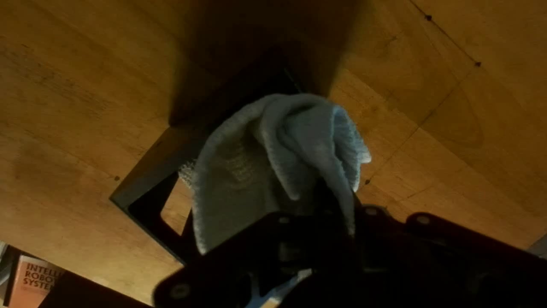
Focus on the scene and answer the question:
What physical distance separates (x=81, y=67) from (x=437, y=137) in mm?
353

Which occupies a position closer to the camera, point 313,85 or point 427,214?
point 427,214

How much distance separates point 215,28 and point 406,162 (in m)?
0.235

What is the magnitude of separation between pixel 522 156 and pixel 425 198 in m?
0.109

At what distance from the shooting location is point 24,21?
26.9cm

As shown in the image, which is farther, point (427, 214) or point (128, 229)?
point (128, 229)

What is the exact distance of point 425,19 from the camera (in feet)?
0.915

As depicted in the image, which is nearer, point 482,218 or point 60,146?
point 60,146

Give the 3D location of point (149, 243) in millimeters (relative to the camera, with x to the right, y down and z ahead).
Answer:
(-147, 102, 367)

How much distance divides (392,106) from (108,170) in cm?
29.9

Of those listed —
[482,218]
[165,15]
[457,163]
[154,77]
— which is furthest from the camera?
[482,218]

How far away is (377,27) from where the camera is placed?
280mm

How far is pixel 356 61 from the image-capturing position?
29.2cm

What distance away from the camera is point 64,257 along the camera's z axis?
371 millimetres

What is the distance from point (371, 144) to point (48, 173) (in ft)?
1.106

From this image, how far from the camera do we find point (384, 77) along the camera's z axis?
0.299m

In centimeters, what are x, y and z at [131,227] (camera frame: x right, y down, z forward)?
(-16.4, 8.2, 35.9)

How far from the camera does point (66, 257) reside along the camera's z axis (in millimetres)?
372

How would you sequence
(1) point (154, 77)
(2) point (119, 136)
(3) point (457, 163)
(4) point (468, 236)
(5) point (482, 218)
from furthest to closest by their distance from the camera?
(5) point (482, 218), (3) point (457, 163), (2) point (119, 136), (1) point (154, 77), (4) point (468, 236)

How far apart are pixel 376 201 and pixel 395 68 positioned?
14.7cm

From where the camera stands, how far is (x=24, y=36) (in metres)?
0.274

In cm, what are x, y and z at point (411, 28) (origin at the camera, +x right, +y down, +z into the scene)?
(12.2, -11.4, 28.2)

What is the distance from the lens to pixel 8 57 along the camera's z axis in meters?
0.281
